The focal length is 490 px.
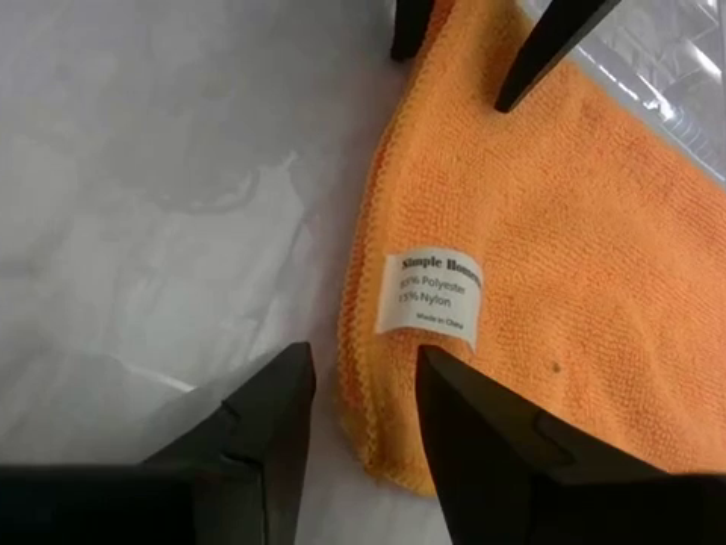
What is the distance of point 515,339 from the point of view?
0.15 metres

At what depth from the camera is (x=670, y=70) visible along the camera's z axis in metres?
0.26

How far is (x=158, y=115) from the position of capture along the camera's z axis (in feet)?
0.37

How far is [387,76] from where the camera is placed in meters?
0.16

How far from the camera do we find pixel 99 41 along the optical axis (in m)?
0.11

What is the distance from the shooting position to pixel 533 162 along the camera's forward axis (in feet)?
0.57

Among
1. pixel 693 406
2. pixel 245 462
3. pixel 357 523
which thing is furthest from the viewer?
pixel 693 406

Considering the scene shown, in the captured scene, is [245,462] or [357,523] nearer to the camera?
[245,462]

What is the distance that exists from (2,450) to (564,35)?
0.16 meters

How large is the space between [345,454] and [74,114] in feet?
0.32

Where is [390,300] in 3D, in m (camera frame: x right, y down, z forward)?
(0.006, 0.007, 0.118)

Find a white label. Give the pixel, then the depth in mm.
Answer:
[437,295], 116 mm

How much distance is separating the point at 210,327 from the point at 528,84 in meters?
0.11

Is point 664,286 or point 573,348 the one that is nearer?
point 573,348

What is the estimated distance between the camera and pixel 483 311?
14.5 cm

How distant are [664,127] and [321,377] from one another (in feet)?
0.70

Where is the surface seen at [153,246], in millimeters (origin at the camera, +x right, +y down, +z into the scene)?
(-46, -6, 105)

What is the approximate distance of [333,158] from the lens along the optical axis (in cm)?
13.7
